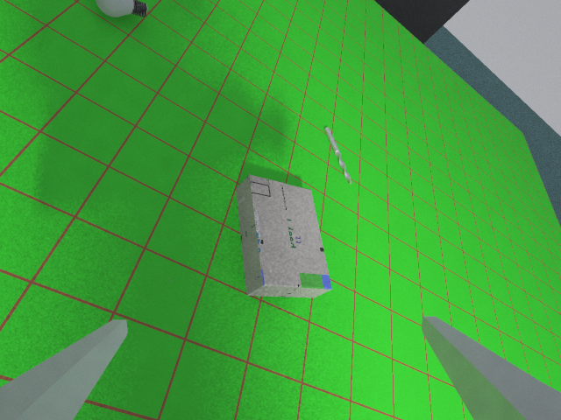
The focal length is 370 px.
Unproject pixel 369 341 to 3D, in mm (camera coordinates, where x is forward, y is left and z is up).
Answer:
(299, -72, -107)

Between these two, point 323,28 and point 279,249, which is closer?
point 279,249

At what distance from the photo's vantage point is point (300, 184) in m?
0.34

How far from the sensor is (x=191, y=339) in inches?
8.66

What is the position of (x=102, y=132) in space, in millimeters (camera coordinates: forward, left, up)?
(252, 122, 53)

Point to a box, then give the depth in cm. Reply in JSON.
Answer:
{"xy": [280, 240], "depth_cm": 26.5}

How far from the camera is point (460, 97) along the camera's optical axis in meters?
0.76

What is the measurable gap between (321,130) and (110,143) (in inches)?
8.96

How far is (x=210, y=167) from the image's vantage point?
0.957 feet

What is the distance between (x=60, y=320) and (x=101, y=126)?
132mm

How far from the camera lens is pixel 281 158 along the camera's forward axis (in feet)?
1.14

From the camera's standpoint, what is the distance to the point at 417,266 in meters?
0.39

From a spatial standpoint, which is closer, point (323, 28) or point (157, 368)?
point (157, 368)

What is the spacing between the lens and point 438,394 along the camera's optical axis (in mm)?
316

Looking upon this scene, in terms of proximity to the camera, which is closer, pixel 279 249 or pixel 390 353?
pixel 279 249

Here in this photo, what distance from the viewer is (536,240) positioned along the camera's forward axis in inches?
24.38

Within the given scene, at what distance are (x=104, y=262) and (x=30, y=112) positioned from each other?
108 mm

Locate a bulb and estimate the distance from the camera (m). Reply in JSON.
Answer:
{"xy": [123, 7], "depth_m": 0.298}
